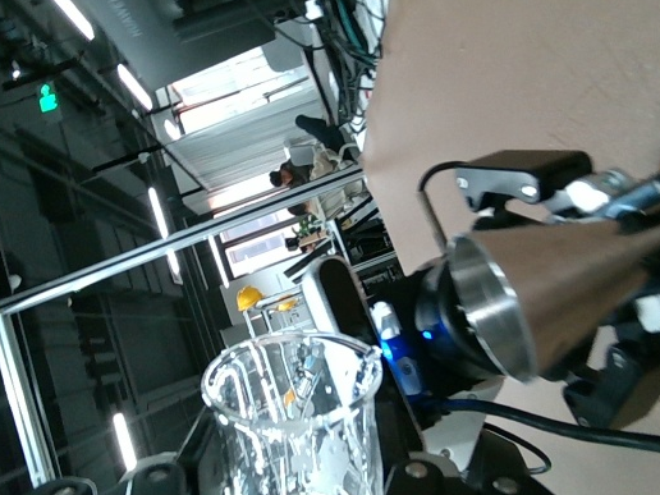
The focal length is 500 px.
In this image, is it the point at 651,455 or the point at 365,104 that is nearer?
the point at 651,455

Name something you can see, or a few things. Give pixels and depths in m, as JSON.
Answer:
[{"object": "cup", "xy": [292, 440], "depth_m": 0.130}]

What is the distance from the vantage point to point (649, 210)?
0.15 meters

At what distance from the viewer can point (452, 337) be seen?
25.8 cm

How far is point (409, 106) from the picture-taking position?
799mm

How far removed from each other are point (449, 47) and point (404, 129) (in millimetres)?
309

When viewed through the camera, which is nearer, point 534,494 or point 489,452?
point 534,494

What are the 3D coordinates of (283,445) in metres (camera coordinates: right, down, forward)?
(-0.012, 0.052, 0.131)

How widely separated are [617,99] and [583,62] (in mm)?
39

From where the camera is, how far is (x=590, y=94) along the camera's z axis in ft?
1.18

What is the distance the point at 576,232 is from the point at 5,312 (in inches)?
66.12

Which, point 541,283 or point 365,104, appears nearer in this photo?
point 541,283

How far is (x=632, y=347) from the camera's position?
0.18m

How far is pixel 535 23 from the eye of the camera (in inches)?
15.36

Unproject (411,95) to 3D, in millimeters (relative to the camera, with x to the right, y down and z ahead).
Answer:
(127, -238, 769)

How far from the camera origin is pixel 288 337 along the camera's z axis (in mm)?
169

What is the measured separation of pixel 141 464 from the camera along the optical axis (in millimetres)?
120

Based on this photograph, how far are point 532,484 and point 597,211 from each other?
0.329 ft
